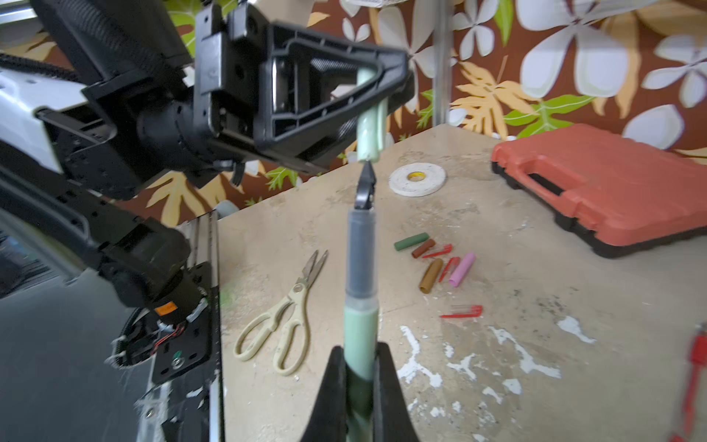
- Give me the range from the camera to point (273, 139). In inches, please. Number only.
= 5.3
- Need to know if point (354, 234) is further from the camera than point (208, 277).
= no
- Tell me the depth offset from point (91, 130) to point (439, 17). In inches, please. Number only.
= 18.7
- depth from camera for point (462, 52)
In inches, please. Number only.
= 26.7
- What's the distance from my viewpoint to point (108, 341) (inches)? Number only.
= 15.3
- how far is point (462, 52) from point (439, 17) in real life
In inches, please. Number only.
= 4.1
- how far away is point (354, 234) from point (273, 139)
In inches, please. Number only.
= 3.1
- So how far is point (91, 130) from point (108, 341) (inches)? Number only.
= 14.2
